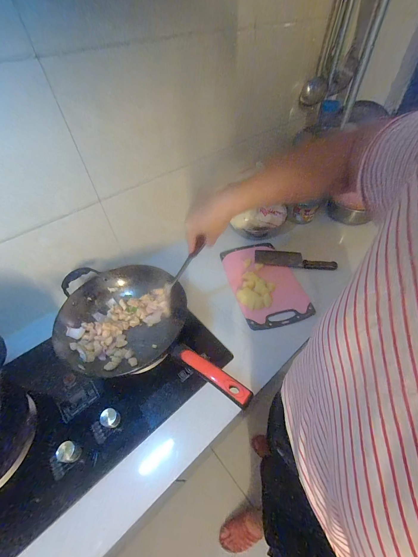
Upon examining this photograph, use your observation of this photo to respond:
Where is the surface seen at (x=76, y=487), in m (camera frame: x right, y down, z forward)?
(-0.267, 0.421, 0.476)

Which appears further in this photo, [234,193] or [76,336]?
[76,336]

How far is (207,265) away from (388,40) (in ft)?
3.341

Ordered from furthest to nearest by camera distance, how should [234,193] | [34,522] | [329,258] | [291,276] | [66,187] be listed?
[329,258], [291,276], [66,187], [34,522], [234,193]

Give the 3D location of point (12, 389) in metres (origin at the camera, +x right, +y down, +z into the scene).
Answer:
(-0.416, 0.235, 0.498)

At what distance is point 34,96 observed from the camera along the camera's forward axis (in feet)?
1.588

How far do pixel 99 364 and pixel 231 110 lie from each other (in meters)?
0.968

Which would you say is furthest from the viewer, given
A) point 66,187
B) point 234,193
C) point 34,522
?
point 66,187

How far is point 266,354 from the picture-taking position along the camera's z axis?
640mm

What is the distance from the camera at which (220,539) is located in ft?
3.011

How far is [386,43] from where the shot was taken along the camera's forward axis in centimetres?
83.9

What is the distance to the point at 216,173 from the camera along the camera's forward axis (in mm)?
878

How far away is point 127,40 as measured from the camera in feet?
1.857

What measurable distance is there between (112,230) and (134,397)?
1.608ft

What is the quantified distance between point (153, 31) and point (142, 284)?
63.7 cm

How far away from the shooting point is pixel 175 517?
980mm

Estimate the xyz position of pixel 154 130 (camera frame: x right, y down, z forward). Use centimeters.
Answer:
(-17.0, -46.0, 73.4)

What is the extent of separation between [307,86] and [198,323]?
38.81 inches

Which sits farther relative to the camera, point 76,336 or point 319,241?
point 319,241

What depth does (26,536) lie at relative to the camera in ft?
1.434

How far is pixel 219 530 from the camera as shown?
954 millimetres

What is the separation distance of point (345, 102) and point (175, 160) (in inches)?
30.11

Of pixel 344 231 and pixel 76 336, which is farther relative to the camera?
pixel 344 231
